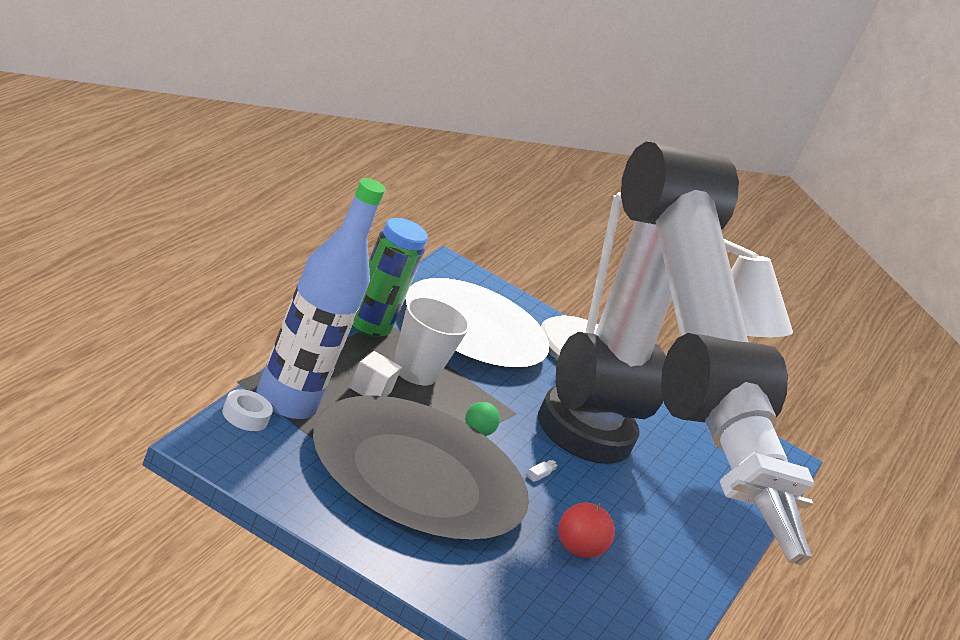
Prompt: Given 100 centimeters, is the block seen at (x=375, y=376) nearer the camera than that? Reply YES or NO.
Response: NO

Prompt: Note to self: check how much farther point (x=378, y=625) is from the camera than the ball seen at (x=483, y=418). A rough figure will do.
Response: 120 centimeters

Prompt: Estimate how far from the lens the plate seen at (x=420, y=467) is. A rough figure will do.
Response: 240 centimeters

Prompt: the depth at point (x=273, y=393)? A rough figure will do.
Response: 238 centimeters

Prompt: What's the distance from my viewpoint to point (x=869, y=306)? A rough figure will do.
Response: 580 centimeters

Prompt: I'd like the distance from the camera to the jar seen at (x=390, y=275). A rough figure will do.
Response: 258 centimeters

